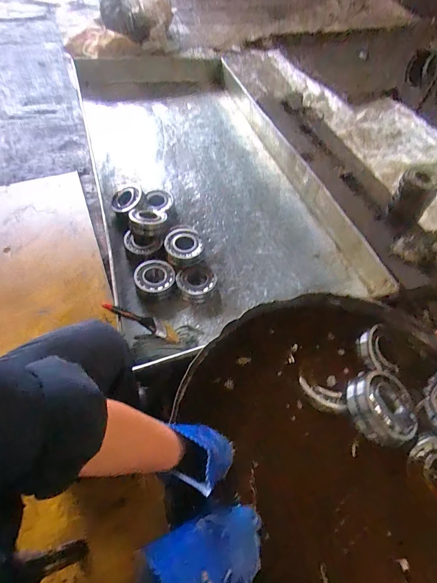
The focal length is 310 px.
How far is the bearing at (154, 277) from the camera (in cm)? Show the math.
Edges: (133, 277), (175, 277)
Real size ≈ 12.0 cm
Size in pixels = 175 - 133 = 42 px
Distance from the camera = focal length · real size / size in pixels = 310 · 12.0 / 42 = 88.6 cm
